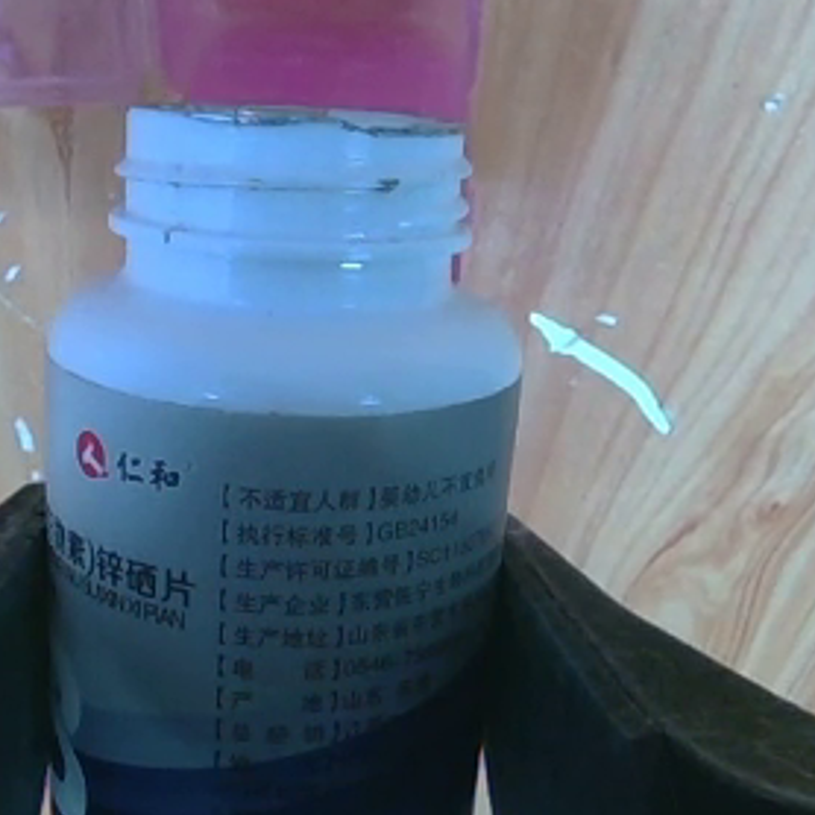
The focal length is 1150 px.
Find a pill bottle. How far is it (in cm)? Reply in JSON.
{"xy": [282, 394], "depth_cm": 10.1}
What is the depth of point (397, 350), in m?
0.105
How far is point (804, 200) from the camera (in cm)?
16.3
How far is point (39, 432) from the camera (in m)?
0.217
